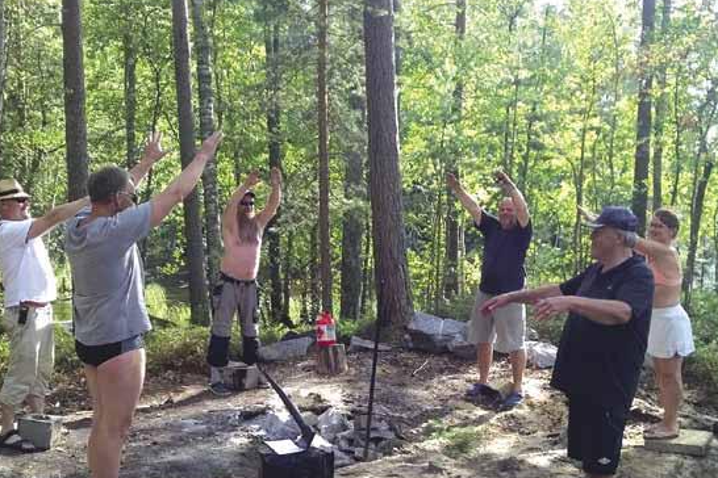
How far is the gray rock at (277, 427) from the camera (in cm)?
707.4
